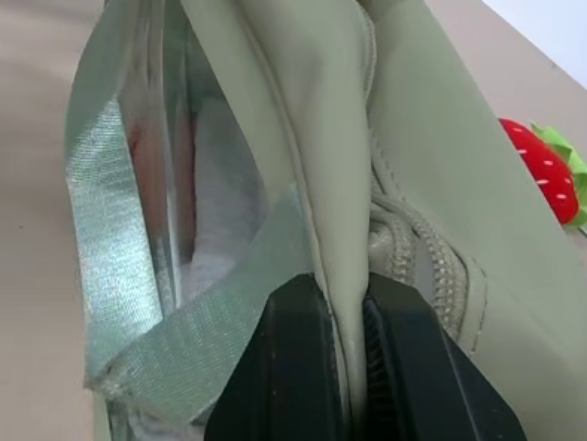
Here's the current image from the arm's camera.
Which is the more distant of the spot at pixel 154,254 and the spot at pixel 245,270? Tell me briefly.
the spot at pixel 154,254

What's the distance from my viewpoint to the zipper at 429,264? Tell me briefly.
Somewhere near 10.0 cm.

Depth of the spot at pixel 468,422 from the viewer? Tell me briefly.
6.4 cm or so.

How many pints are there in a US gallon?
There are eight pints in a US gallon.

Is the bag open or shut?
Open

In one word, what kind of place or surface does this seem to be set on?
Tabletop

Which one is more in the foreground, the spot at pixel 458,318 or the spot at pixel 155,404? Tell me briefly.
The spot at pixel 458,318, it seems.

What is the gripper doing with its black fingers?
It is pinching the pale green fabric edge of a bag.

